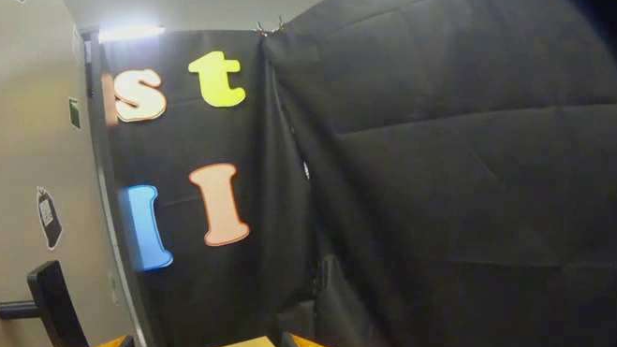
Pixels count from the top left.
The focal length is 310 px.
distance from camera to the spot at 352,43? A rough figure will do. Answer: Seen from the camera, the spot at 352,43 lies at a depth of 86 cm.
what depth is the spot at 195,315 at
A rough figure will do. Answer: The camera depth at the spot at 195,315 is 85 cm.
How far is the spot at 310,335 from me, looking through this camera? A rough figure will do. Answer: The camera depth at the spot at 310,335 is 100 cm.
When you look at this photo, can you tell me which of the two, the spot at 348,142 or the spot at 285,137, is positioned farther away from the camera that took it? Answer: For the spot at 348,142 versus the spot at 285,137, the deeper object is the spot at 285,137.
What depth does the camera see the spot at 189,242 at? A rough figure will do. Answer: From where the picture was taken, the spot at 189,242 is about 89 cm away.
Along the viewing direction, how far away is the spot at 118,28? A rough figure will do. Answer: Judging by eye, the spot at 118,28 is 101 cm from the camera.
